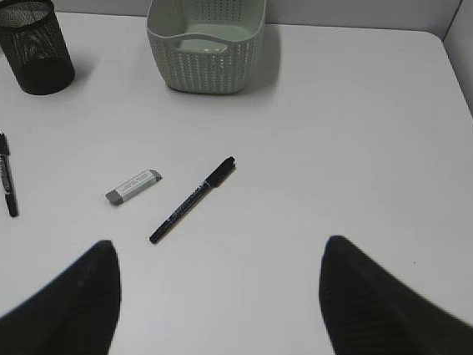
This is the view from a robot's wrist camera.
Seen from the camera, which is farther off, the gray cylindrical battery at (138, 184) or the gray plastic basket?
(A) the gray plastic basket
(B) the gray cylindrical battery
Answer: A
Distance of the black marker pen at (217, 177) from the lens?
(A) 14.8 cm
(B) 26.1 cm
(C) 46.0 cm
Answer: C
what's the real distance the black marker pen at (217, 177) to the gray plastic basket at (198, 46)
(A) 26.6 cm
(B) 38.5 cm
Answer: A
